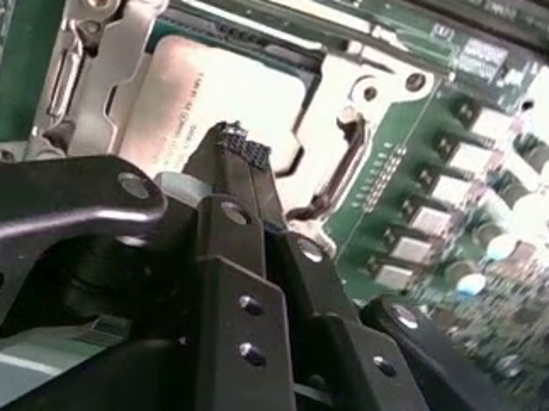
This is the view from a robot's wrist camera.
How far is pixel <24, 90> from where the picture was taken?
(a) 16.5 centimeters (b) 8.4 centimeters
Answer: a
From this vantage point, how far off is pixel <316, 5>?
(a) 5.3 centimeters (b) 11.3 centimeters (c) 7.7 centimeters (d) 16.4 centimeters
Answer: d
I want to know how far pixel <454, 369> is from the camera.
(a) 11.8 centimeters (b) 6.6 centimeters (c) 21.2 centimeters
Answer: a
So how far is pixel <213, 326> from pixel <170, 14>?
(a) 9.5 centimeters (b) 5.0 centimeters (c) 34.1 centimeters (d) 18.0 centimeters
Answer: a
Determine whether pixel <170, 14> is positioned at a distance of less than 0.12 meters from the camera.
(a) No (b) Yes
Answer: a
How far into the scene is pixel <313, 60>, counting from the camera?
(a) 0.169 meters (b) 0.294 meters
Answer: a
